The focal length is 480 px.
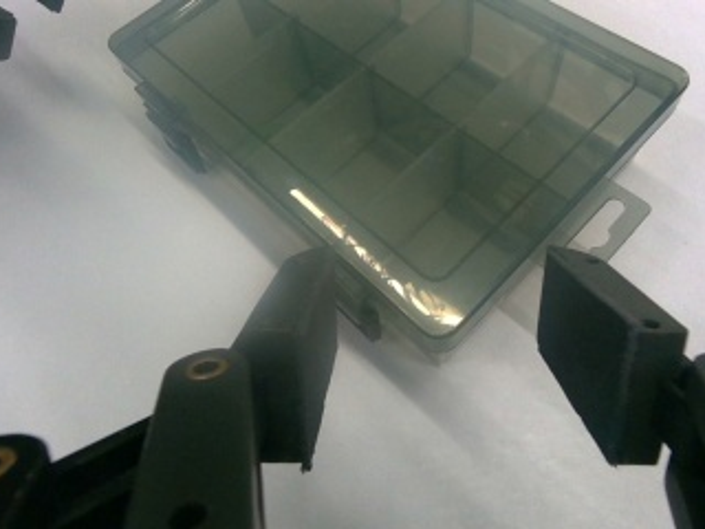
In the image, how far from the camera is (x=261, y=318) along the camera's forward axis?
3.11 inches

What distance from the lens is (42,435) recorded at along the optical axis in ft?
0.640

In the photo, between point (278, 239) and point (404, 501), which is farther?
point (278, 239)

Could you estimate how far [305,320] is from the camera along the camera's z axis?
7.9 centimetres

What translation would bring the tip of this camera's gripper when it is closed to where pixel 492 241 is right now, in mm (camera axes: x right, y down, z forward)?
(22, -13, 28)

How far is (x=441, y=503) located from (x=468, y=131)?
128 millimetres

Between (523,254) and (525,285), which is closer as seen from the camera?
(523,254)

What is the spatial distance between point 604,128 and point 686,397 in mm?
113

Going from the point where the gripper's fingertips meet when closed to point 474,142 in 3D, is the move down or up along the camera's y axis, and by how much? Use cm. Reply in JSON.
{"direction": "up", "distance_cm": 4.9}

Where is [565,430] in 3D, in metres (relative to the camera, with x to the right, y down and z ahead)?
(0.074, 0.058, 0.159)

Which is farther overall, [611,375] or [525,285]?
[525,285]

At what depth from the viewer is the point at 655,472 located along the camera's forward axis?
149mm

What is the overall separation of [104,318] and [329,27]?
15.7cm

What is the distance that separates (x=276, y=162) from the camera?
0.171 metres

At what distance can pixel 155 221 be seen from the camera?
23.0cm

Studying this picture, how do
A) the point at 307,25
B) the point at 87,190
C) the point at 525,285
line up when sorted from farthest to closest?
the point at 87,190 > the point at 307,25 > the point at 525,285

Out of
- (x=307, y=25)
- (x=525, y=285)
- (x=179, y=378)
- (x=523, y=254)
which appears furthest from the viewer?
(x=307, y=25)

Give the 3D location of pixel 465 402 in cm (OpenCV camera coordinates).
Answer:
(4.1, 5.0, 17.0)

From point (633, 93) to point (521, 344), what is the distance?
97 millimetres

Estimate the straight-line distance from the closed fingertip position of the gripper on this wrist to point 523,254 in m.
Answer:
0.040

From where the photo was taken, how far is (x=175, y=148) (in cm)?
23.6

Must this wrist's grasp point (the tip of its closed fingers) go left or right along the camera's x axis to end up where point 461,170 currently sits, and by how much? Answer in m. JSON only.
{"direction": "right", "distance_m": 0.021}

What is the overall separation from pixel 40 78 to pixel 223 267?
17.9 cm

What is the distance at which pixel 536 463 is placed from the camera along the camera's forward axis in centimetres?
15.7

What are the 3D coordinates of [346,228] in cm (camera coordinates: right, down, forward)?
(-0.1, -1.2, 15.3)

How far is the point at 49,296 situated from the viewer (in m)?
0.222

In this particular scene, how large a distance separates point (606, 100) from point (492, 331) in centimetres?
9.3
